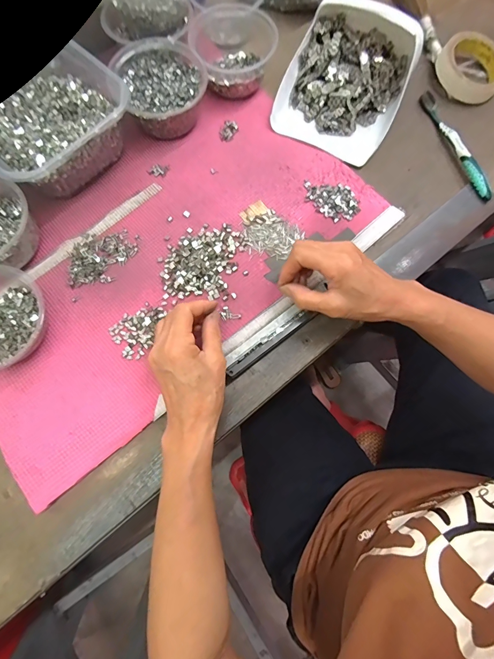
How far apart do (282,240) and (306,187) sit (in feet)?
0.28

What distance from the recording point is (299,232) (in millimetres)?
413

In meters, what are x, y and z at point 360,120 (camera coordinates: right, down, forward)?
(0.157, -0.289, 0.459)

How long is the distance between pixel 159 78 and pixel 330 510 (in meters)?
0.60

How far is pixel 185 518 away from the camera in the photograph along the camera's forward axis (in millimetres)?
288

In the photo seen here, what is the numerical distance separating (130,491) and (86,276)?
0.24 metres

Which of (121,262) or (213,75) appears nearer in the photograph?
(121,262)

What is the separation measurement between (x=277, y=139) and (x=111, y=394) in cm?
38.7

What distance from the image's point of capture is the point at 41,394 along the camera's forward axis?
358 mm

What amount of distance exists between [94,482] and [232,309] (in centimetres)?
23.5

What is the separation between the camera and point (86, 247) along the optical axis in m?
0.40

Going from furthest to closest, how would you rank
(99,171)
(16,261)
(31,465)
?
(99,171) > (16,261) > (31,465)

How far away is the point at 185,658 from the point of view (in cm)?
25.6

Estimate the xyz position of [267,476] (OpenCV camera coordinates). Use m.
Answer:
(0.034, 0.241, 0.547)

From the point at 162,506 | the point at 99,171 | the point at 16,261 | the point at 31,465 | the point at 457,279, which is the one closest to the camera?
the point at 162,506

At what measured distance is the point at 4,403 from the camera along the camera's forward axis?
1.163 ft

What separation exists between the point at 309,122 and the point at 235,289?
268mm

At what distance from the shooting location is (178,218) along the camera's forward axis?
1.369 feet

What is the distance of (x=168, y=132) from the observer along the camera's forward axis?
0.43m

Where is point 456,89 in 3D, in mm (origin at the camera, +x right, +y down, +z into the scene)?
(299, -342, 475)

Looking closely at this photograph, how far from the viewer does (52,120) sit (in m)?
0.42

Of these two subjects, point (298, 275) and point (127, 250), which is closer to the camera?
point (298, 275)
